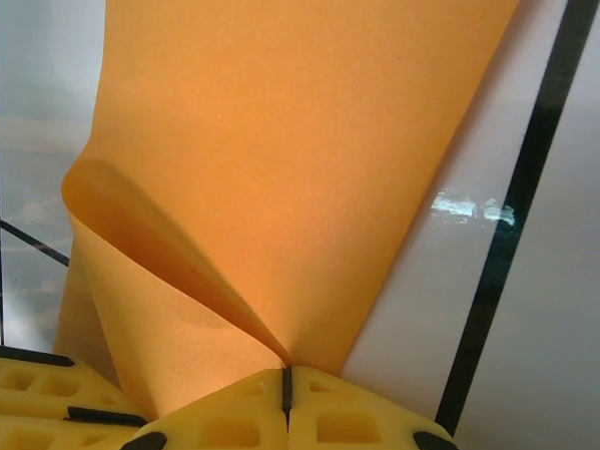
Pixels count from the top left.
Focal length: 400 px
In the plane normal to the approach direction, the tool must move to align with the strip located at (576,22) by four centimetres to the right and eight centimetres up.
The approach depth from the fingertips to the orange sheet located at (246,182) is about two centimetres.
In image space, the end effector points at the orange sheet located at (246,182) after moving up.
